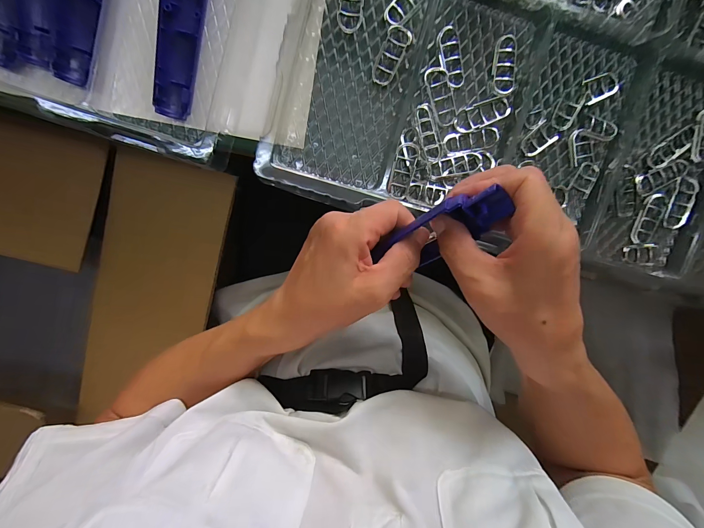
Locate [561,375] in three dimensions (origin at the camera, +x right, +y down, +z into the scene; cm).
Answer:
(14.5, 7.7, 21.6)

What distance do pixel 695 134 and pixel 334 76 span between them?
35.5 cm

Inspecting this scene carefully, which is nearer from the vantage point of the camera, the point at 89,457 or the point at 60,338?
the point at 89,457

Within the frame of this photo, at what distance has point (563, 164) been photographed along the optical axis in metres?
0.311

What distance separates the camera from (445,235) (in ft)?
0.721

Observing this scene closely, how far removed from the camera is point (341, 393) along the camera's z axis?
0.283 m

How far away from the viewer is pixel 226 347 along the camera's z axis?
266mm

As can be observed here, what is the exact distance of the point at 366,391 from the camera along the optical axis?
0.288m

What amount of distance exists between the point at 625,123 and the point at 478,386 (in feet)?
1.026

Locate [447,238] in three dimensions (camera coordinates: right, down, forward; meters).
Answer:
(0.067, -0.018, 0.218)

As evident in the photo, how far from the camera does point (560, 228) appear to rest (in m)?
0.179

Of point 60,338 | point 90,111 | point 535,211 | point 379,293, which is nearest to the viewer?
point 535,211

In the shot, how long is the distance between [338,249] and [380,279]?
3.6 centimetres

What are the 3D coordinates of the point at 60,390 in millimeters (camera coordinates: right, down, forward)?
(-593, 257, 635)

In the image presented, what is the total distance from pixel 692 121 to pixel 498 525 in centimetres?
40.6

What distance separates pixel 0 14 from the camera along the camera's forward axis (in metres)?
0.262

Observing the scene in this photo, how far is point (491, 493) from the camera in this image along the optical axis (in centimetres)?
22.0

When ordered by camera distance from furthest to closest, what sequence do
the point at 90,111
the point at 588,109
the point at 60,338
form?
the point at 60,338 > the point at 588,109 > the point at 90,111

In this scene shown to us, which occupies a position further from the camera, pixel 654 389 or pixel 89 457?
pixel 654 389

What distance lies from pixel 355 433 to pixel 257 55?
0.345m

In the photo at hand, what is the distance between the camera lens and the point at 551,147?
309 mm

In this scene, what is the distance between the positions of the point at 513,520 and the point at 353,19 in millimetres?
411

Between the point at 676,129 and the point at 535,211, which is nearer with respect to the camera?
the point at 535,211
